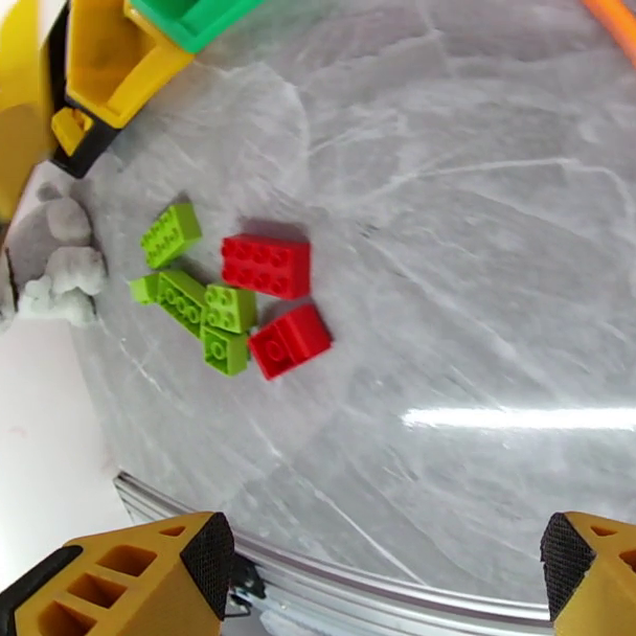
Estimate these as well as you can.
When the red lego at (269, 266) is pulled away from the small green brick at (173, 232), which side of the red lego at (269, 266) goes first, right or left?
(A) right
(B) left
(A) right
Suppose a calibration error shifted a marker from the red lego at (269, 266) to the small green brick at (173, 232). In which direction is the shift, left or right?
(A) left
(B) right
(A) left
